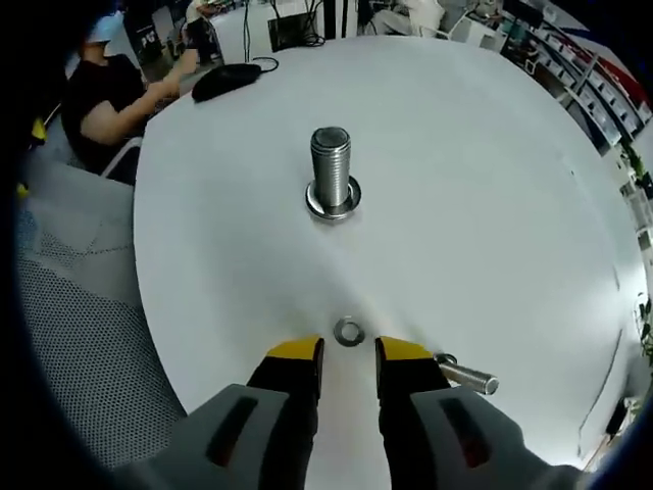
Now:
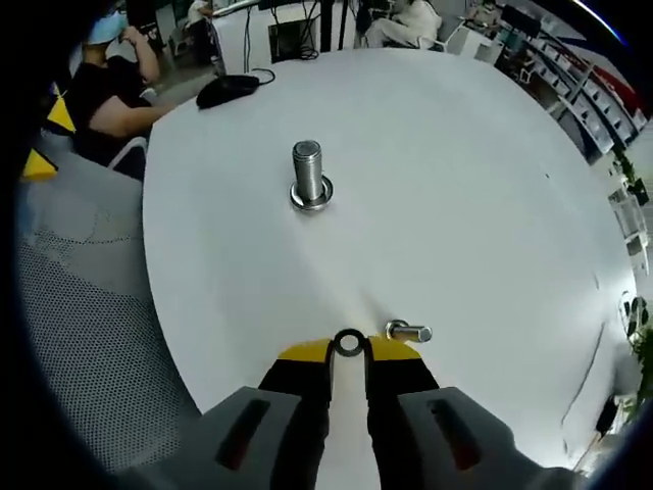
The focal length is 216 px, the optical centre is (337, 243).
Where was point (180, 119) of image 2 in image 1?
[176, 114]
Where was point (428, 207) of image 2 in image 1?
[464, 210]
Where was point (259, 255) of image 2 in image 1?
[271, 274]
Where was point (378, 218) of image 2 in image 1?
[412, 225]
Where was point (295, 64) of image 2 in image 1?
[300, 52]
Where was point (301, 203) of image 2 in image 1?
[320, 210]
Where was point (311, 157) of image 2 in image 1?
[337, 150]
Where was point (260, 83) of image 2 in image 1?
[262, 71]
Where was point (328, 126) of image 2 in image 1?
[344, 115]
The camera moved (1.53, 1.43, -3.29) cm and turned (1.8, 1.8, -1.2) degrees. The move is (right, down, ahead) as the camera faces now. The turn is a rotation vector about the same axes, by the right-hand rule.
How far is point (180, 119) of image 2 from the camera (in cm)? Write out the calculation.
Same point in image 1: (176, 114)
Lens distortion: too large to triangulate
Depth by eye ≈ 25.3 cm
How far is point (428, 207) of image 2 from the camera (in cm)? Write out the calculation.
Same point in image 1: (464, 210)
Lens distortion: too large to triangulate
Depth by eye ≈ 19.8 cm
